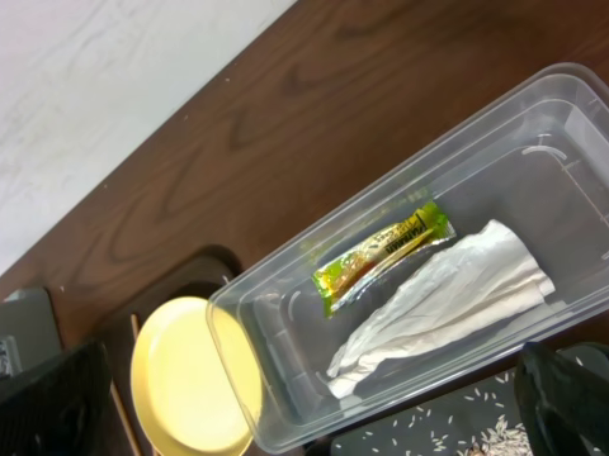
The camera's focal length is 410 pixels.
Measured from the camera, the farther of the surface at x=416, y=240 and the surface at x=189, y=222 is the surface at x=189, y=222.
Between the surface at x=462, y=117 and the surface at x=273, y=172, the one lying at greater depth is the surface at x=273, y=172.
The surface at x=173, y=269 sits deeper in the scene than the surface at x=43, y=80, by 3.8in.
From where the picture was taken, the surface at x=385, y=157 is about 15.4in away.
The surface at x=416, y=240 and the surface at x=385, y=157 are 3.7in apart.
